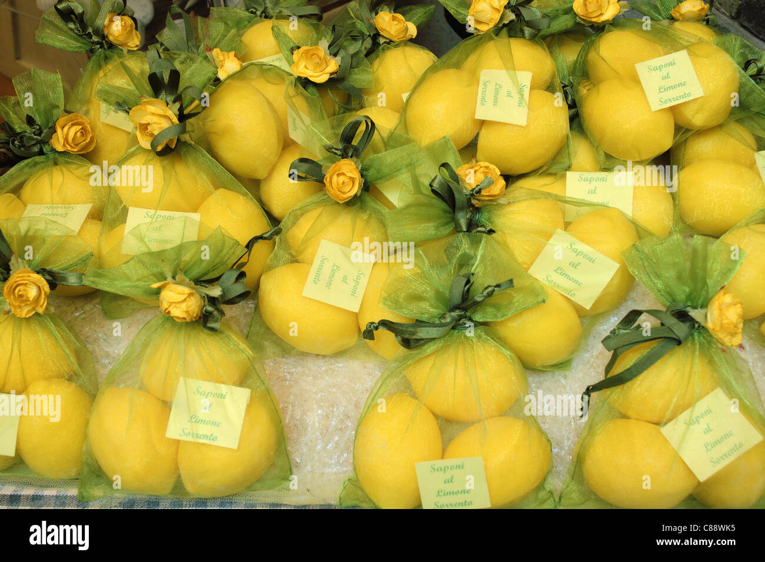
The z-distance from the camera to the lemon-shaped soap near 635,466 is 477 mm.
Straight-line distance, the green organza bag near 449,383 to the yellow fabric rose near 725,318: 178 mm.
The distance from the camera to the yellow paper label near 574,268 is 534 mm.
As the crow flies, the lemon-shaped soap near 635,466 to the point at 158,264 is 343 mm.
